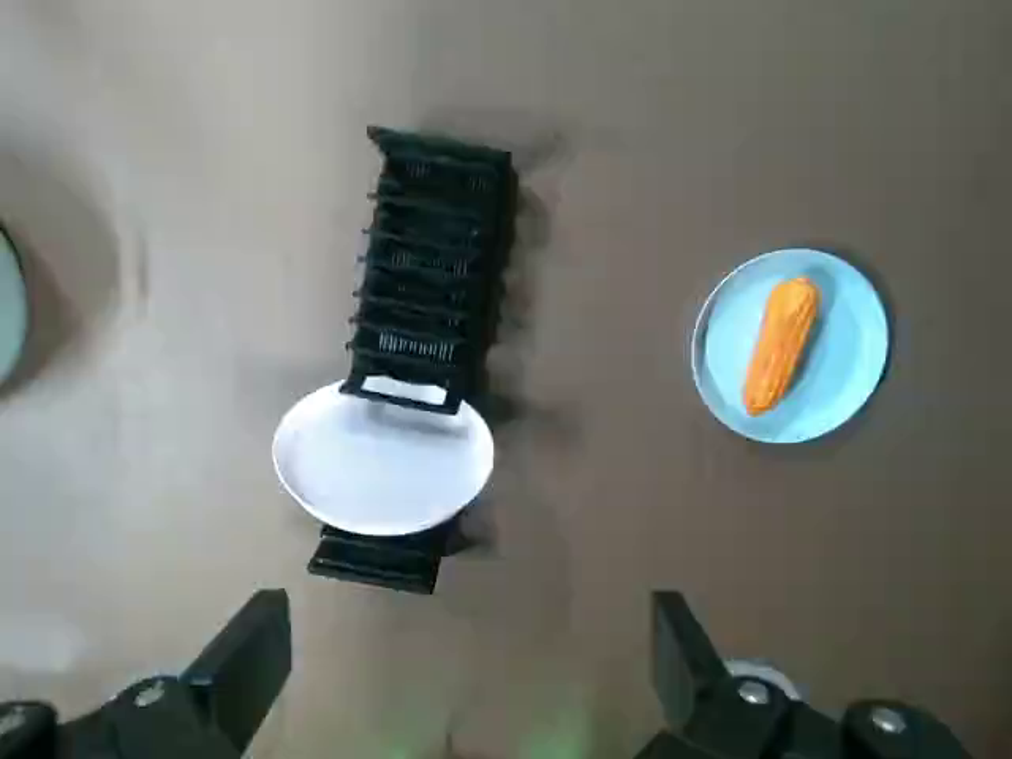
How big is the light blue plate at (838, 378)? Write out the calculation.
True size ≈ 18.5 cm
Edge pixels: (693, 345), (887, 345)
Size in pixels = 887 - 693 = 194 px
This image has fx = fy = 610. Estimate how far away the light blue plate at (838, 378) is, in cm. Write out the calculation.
Depth = focal length · true size / size in pixels = 610 · 18.5 / 194 = 58.2 cm
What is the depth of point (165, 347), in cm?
61.1
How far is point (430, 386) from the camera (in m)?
0.574
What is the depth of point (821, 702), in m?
0.668
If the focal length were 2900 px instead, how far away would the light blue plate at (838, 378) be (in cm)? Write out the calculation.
Depth = focal length · true size / size in pixels = 2900 · 18.5 / 194 = 276.5 cm
